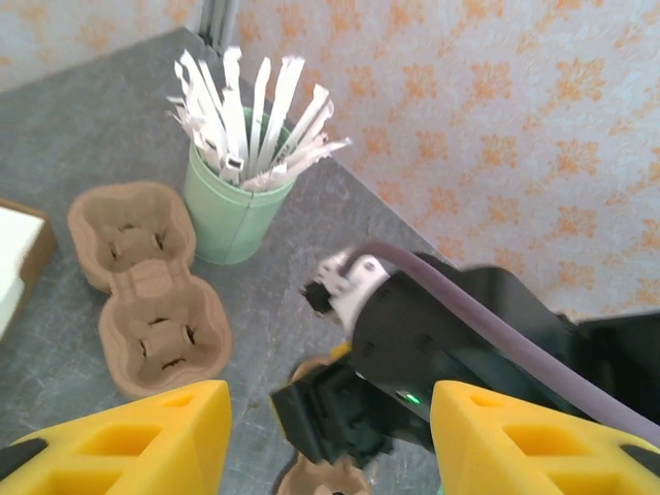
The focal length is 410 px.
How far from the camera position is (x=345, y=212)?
0.606 meters

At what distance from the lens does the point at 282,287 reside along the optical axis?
0.510 meters

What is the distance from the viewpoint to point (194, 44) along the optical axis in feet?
2.112

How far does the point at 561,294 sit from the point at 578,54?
351 mm

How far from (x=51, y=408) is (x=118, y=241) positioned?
0.543 feet

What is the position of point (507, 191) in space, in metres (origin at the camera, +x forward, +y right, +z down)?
(0.575, 0.260, -0.081)

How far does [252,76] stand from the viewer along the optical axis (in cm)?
71.8

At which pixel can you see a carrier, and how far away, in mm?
(144, 299), 371 mm

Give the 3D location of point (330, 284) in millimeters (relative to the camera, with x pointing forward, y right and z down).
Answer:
(249, 3, 22)

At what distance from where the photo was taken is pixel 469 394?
8.2cm

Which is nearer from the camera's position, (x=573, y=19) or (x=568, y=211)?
(x=573, y=19)

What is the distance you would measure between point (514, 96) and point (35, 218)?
547mm

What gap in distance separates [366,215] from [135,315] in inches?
14.10

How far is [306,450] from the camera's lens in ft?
0.882

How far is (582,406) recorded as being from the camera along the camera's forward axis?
10.8 cm

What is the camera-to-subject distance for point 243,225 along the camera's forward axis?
1.361 feet

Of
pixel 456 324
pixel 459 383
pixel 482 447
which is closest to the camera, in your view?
pixel 482 447

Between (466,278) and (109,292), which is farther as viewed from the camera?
(109,292)
